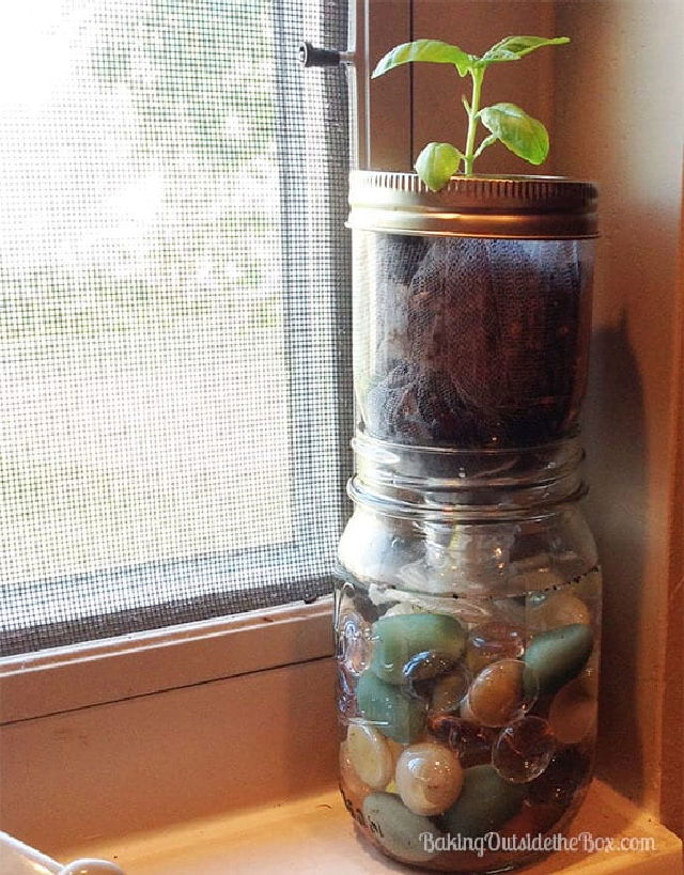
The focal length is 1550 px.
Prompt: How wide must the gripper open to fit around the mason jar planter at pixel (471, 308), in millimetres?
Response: 70

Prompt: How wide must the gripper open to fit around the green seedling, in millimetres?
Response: 56

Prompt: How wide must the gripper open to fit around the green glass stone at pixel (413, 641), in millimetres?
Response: 28

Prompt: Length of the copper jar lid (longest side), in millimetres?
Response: 72

